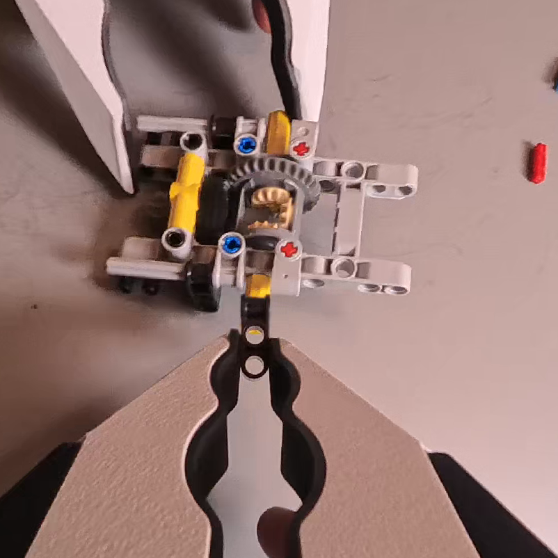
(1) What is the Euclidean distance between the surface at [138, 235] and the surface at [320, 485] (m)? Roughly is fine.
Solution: 0.12 m
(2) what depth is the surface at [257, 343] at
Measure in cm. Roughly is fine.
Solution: 14 cm
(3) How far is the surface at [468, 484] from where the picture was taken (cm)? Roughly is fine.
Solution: 8 cm
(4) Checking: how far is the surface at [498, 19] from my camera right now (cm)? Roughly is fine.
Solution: 26 cm
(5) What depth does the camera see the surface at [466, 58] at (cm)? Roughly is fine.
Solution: 25 cm
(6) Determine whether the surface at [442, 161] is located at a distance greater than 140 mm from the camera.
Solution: yes
